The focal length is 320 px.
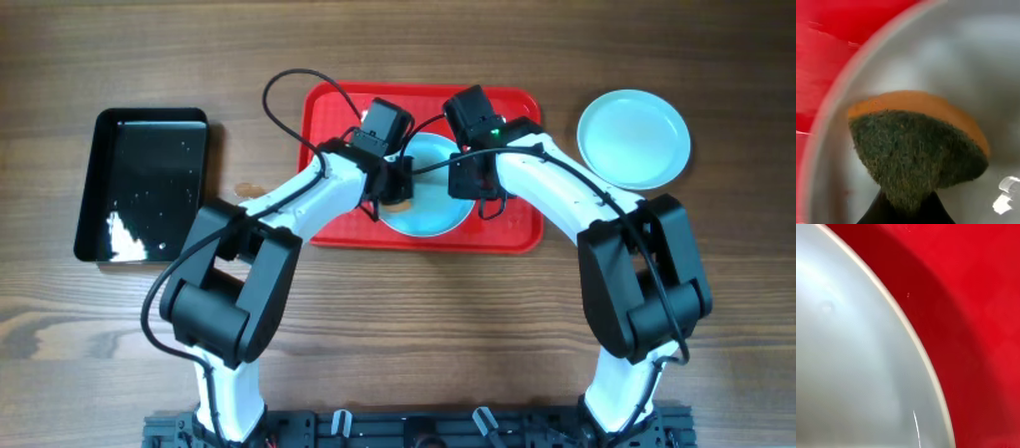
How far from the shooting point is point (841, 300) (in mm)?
103

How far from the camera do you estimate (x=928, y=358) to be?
0.106m

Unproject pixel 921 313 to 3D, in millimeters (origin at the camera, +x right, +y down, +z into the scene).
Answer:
(5, -7, 107)

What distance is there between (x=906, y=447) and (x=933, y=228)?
73 millimetres

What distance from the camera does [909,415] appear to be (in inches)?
4.12

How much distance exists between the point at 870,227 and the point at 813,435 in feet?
0.240

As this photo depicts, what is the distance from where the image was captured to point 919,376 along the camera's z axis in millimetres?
102

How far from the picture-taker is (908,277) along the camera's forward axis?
0.106 metres

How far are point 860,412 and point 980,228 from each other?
73 millimetres

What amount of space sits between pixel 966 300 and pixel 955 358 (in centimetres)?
2.0

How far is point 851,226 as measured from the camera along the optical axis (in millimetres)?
106

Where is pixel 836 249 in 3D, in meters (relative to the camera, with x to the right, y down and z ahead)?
(-0.021, -0.026, 0.100)

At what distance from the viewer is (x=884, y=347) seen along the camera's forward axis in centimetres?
10.3

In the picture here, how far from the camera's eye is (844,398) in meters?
0.109

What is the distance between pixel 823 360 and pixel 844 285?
26 millimetres

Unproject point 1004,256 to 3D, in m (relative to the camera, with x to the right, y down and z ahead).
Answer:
(0.031, -0.026, 0.101)

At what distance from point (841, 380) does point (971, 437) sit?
50mm

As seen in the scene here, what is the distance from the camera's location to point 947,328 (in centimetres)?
10.6
